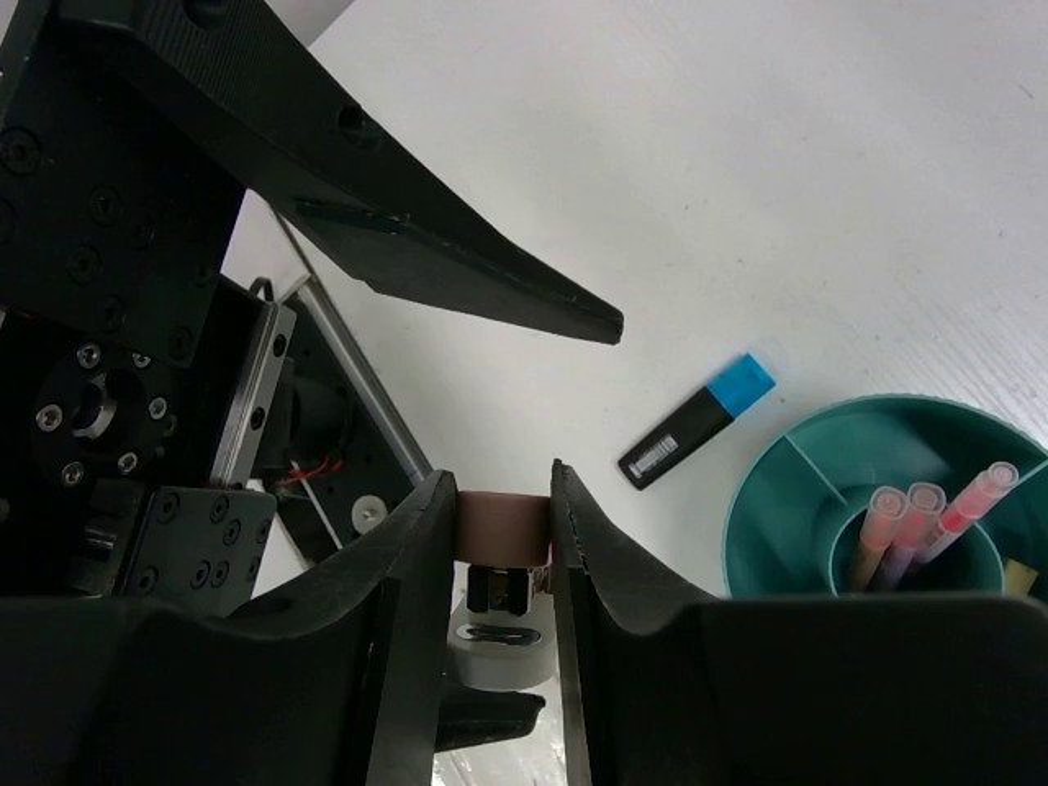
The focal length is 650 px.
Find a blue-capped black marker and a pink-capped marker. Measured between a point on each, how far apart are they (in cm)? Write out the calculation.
Blue-capped black marker: at (711, 410), depth ~ 38.5 cm
Pink-capped marker: at (926, 495), depth ~ 24.3 cm
Offset across the image ~ 5.1 cm
Depth offset = 38.5 - 24.3 = 14.2 cm
Distance = sqrt(offset across the image**2 + depth offset**2) = sqrt(5.1**2 + 14.2**2) = 15.1 cm
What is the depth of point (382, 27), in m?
0.51
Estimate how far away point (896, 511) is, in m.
0.25
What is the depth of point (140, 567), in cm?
12.5
